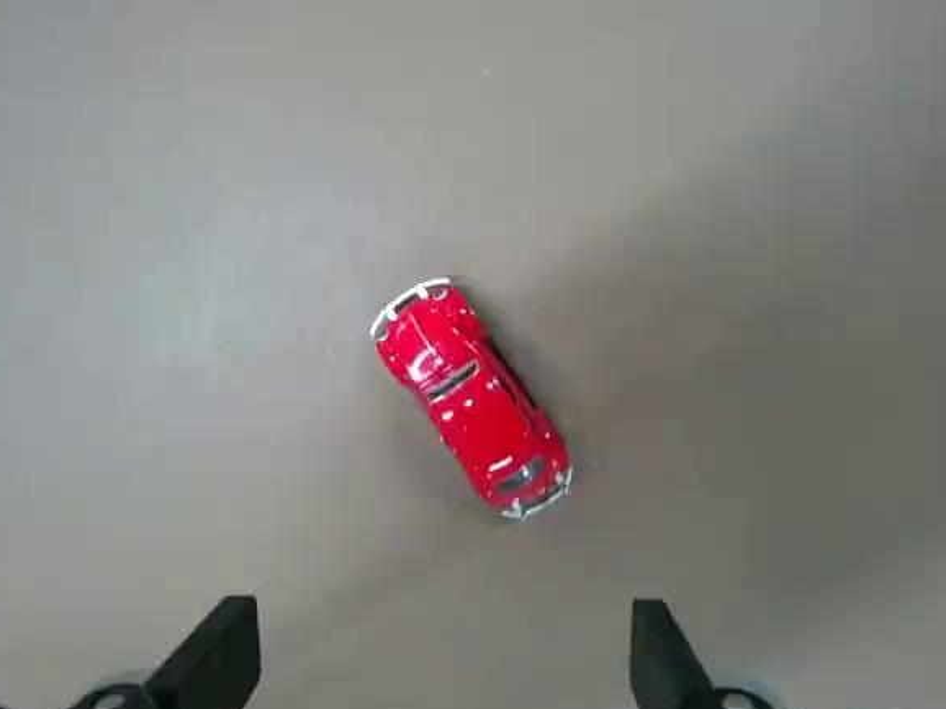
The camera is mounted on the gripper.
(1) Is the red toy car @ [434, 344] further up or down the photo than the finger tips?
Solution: up
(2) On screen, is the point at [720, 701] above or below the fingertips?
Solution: below
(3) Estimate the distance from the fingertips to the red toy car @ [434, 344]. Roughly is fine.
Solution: 14cm
